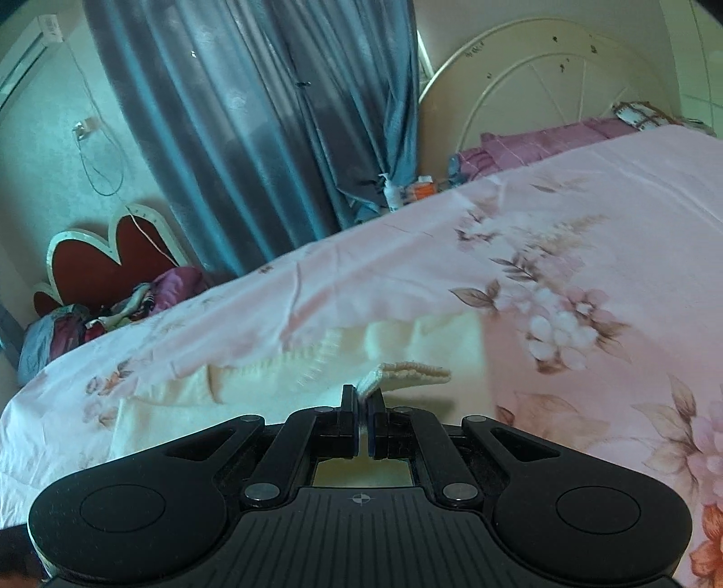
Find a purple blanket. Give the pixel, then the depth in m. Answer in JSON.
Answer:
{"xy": [542, 140], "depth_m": 1.250}

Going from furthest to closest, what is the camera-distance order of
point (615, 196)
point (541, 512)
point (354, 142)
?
point (354, 142), point (615, 196), point (541, 512)

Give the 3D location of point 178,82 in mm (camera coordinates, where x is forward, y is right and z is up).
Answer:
(1063, -808, 1011)

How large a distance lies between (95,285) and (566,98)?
2.84 m

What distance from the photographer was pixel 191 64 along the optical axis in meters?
1.04

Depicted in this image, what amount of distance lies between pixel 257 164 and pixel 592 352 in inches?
59.02

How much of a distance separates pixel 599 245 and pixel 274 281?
40.5cm

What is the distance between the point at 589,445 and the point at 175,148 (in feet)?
5.42

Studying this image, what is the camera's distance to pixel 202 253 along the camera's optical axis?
155.9 cm

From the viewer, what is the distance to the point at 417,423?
3.57 inches

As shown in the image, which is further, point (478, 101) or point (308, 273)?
point (478, 101)

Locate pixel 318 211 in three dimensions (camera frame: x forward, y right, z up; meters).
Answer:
(1.485, -0.195, 0.461)

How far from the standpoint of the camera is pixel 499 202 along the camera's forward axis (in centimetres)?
41.1

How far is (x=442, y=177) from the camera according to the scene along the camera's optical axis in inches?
57.04

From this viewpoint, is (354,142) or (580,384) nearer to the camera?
(580,384)

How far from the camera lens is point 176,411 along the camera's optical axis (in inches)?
12.56

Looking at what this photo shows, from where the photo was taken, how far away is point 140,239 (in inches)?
58.25

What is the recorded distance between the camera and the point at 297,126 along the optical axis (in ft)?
4.16
